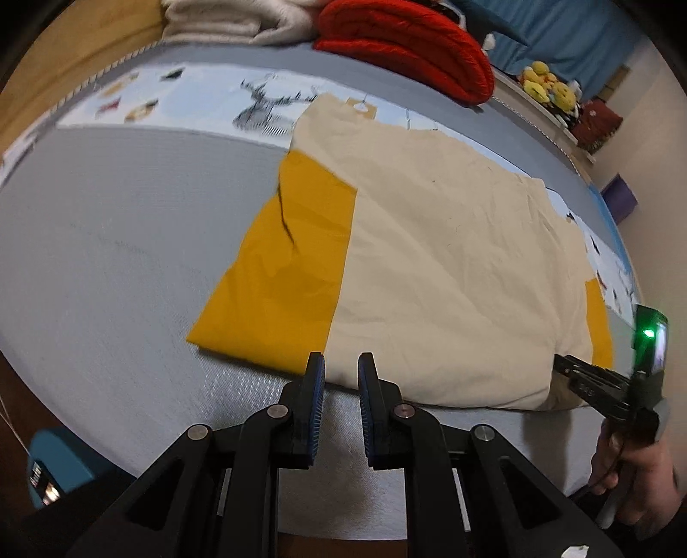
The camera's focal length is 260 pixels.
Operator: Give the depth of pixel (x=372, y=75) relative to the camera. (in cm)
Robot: 53 centimetres.
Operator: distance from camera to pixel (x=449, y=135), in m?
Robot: 0.46 metres.
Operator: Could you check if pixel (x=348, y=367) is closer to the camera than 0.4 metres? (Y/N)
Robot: Y.
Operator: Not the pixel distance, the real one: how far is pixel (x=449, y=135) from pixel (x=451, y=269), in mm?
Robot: 410 millimetres.
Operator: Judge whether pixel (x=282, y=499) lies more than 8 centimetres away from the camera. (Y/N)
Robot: Y.
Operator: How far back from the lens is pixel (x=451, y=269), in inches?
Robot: 9 inches.
